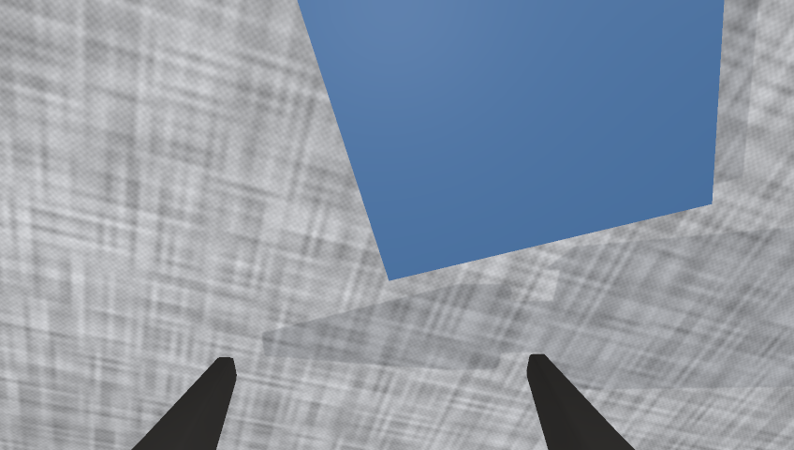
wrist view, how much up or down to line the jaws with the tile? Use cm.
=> up: 5.4
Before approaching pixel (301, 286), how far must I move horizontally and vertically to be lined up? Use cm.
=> left: 1.7, then up: 1.6
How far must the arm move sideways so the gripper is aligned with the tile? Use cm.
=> right: 2.2
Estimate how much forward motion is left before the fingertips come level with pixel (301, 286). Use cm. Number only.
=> 0.6
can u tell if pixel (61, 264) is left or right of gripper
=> left
